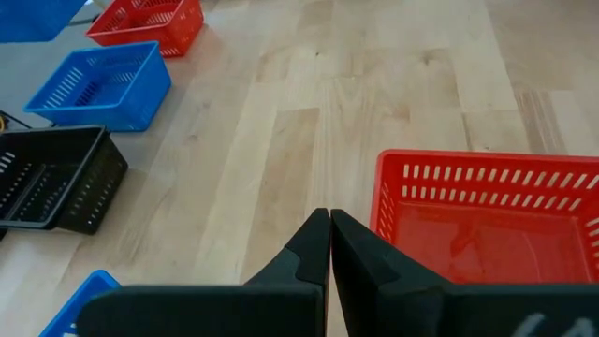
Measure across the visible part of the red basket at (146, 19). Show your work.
Real span ≈ 15.9 cm
Edges: (90, 28), (199, 28)
Span in the image = 199 - 90 = 109 px
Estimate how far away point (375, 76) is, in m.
0.337
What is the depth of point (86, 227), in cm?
29.5
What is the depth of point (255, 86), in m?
0.376
